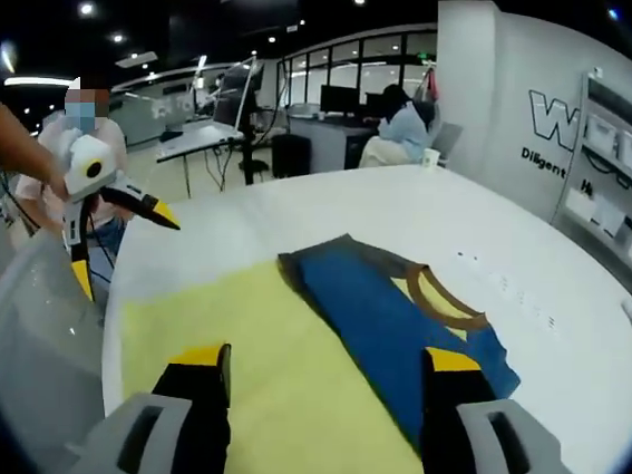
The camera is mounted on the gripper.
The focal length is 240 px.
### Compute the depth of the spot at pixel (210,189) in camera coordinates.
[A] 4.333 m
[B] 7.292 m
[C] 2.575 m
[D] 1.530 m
C

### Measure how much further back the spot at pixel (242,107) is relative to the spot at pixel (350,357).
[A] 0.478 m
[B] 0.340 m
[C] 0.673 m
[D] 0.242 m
B

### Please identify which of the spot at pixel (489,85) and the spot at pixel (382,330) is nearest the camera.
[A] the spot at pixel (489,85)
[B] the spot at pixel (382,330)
B

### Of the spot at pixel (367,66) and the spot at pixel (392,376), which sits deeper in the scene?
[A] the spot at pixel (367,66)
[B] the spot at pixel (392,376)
A

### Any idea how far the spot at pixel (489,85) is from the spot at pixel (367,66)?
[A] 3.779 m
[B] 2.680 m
B

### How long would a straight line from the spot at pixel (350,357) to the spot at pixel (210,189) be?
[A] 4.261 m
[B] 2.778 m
B

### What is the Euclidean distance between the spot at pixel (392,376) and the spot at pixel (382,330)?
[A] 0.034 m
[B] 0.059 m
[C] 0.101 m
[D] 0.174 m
B

